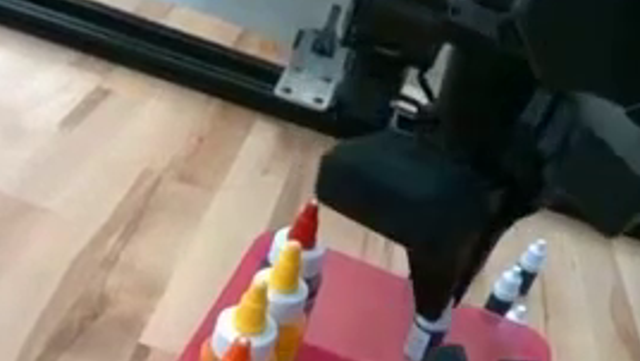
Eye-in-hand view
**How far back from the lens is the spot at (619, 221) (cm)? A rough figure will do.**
Approx. 32 cm

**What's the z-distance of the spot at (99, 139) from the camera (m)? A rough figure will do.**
Approx. 0.62 m

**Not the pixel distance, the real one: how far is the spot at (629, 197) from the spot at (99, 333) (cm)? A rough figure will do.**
Approx. 30 cm

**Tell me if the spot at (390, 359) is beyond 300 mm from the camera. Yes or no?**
Yes

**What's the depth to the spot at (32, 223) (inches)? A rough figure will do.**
Approx. 20 in

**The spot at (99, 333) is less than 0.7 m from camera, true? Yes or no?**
Yes

